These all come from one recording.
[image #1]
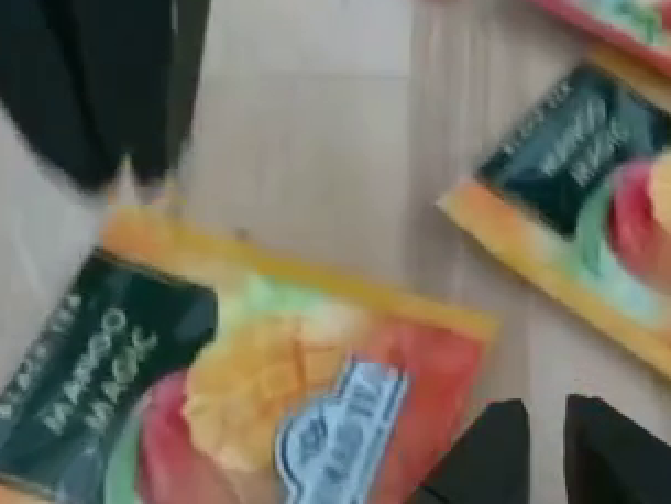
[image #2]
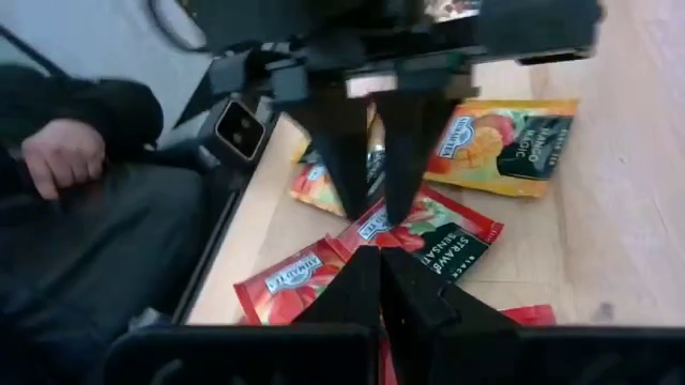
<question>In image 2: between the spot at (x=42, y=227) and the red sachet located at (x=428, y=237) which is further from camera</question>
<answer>The spot at (x=42, y=227).</answer>
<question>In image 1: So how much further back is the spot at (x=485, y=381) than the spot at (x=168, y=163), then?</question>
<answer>1.6 in.</answer>
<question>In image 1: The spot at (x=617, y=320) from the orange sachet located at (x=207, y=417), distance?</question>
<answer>3.0 in.</answer>
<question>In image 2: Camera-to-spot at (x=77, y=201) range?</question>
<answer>22.1 in.</answer>
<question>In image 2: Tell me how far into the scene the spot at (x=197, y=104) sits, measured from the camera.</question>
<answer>88.2 in.</answer>
